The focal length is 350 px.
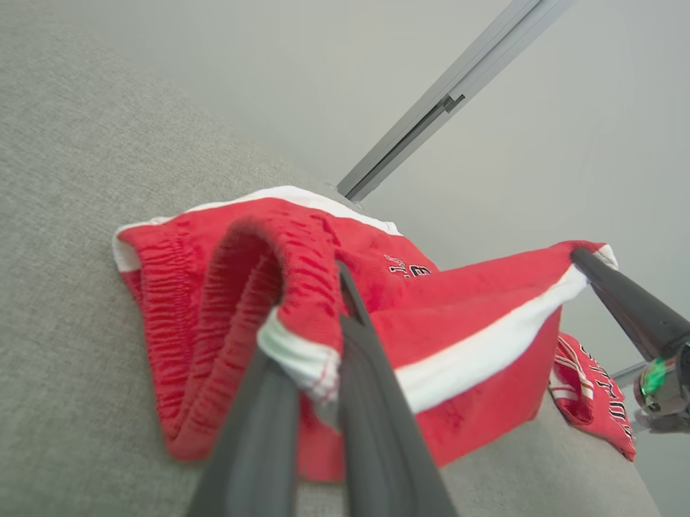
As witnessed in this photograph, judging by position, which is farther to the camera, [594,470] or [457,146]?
[457,146]

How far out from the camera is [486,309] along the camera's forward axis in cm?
16.5

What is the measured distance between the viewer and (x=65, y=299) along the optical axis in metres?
0.124

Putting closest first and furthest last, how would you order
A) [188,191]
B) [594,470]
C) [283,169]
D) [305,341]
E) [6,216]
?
[305,341], [6,216], [188,191], [283,169], [594,470]

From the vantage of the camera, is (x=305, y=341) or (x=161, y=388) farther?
(x=161, y=388)

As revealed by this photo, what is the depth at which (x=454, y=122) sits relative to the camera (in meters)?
0.616

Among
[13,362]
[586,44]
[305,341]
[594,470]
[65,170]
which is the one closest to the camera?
[305,341]

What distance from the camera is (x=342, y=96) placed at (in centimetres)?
57.2

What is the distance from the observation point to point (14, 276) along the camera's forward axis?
0.117 meters

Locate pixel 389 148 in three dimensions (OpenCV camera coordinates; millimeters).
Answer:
(81, -201, 642)

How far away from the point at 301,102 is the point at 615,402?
0.638 meters

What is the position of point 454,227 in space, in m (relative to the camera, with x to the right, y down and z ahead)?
(0.234, -0.069, 0.769)

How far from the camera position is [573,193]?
0.721 metres

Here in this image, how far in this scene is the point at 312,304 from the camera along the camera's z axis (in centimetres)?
7.3

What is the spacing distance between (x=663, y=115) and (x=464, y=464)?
2.392ft

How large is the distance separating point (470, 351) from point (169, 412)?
0.361ft

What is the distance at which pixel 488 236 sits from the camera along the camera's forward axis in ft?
2.588

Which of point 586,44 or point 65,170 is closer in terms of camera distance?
point 65,170

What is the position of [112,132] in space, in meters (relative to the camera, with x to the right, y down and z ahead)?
(-0.134, -0.073, 0.192)

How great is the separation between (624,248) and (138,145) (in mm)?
986

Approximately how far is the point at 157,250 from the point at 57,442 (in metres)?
0.075

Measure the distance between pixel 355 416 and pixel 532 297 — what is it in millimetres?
165

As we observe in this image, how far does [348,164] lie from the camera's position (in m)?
0.653
